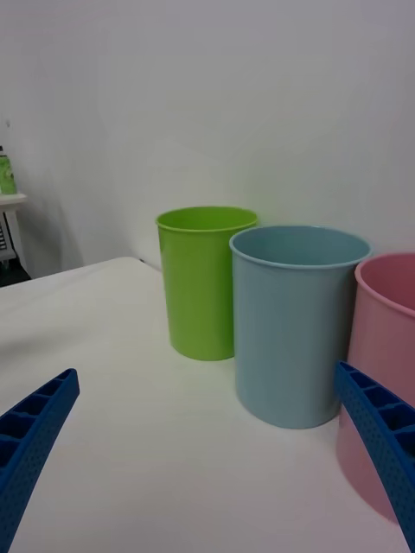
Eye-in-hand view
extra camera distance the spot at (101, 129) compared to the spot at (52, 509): 65.3 centimetres
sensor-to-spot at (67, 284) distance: 86.0 centimetres
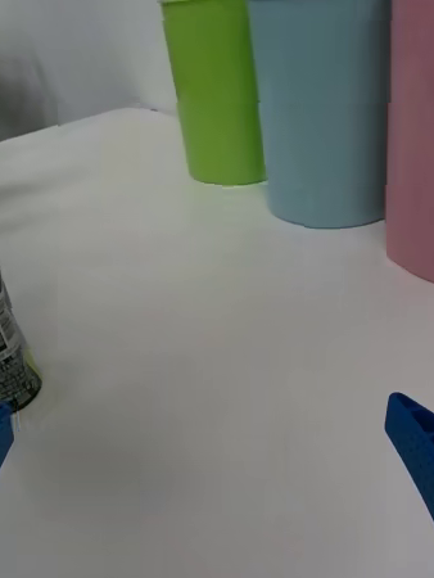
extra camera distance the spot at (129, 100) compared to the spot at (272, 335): 78.5 centimetres
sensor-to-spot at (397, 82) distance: 38.1 centimetres
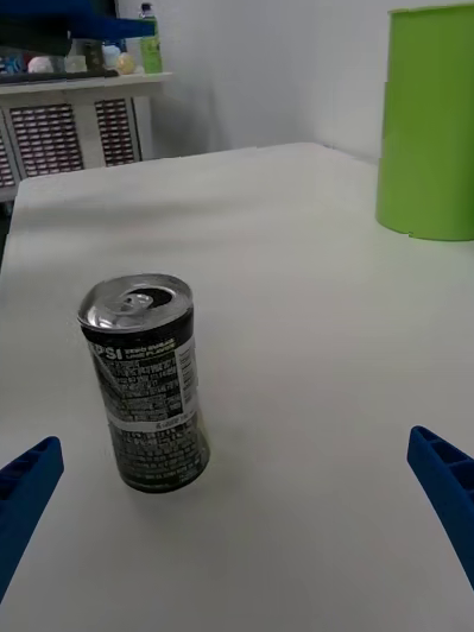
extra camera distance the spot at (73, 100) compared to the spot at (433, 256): 100.9 centimetres
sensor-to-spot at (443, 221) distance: 50.3 centimetres
